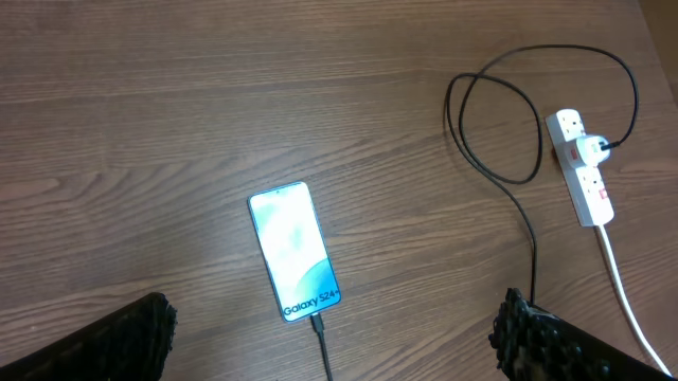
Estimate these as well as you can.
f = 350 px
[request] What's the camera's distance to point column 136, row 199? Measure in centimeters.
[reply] About 38 cm
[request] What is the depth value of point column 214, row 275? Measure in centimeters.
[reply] About 39 cm
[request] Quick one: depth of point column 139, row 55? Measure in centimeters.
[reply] About 41 cm
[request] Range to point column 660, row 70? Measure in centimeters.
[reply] About 77 cm
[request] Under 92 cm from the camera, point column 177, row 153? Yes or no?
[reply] Yes
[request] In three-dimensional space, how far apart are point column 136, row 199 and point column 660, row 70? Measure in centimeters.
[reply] About 106 cm
